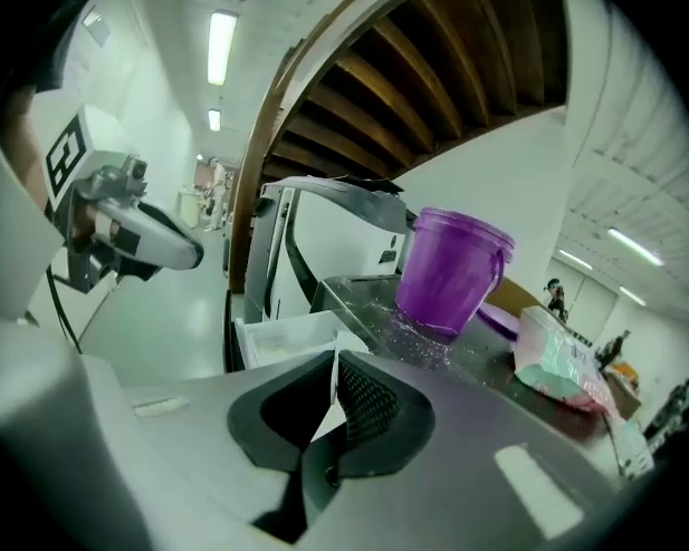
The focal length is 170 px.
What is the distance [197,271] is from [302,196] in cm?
190.1

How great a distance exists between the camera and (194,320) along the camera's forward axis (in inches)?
39.77

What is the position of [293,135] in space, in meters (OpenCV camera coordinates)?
(-0.395, -1.092, 1.049)

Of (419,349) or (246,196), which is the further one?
(246,196)

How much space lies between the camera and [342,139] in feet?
3.852

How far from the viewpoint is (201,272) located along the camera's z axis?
159.6 centimetres

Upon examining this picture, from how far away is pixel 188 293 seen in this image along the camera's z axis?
4.011 feet

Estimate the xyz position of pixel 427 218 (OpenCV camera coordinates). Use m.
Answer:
(0.121, -0.083, 0.225)

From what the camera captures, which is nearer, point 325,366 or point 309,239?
point 325,366

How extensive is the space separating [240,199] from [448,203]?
1.781 metres

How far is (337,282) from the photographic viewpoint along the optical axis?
0.977ft

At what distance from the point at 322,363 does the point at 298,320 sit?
6.54 inches

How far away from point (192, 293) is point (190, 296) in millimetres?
47

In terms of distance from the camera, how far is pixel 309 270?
55.8 centimetres

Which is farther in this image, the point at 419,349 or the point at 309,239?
the point at 309,239

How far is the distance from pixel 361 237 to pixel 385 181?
10.36 inches

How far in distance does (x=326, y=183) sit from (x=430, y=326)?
0.527 metres

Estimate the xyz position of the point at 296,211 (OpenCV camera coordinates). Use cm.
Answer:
(-16.7, -22.4, 55.2)

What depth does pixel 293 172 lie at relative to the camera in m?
1.428

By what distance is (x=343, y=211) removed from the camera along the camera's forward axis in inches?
18.93

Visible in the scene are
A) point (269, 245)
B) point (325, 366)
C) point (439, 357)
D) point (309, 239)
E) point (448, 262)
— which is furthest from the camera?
point (269, 245)

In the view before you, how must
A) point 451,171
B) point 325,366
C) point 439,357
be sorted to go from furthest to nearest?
point 451,171 → point 439,357 → point 325,366

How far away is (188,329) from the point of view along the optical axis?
0.917 meters
